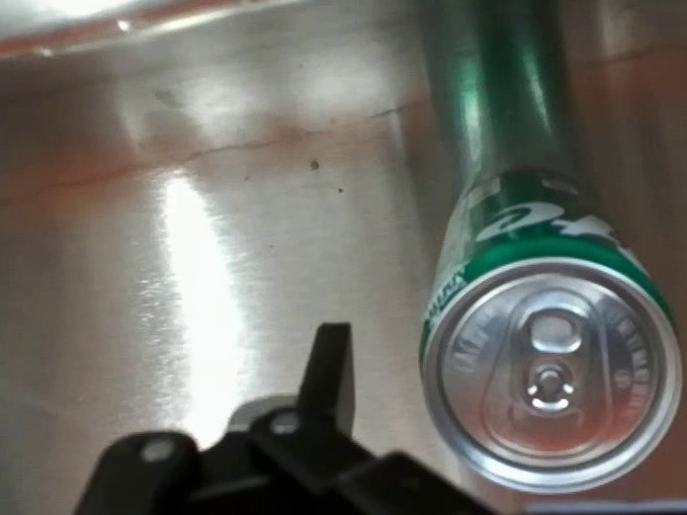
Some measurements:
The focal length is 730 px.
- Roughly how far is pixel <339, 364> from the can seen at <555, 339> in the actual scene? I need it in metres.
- Straight line: 0.051 meters.
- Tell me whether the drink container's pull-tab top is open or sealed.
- Sealed
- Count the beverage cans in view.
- There is one beverage can.
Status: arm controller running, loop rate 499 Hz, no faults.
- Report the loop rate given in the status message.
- The loop rate is 499 Hz.
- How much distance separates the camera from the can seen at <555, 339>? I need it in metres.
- It's 0.156 meters away.
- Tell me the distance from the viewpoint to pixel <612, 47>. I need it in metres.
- The camera is 0.218 meters from pixel <612, 47>.
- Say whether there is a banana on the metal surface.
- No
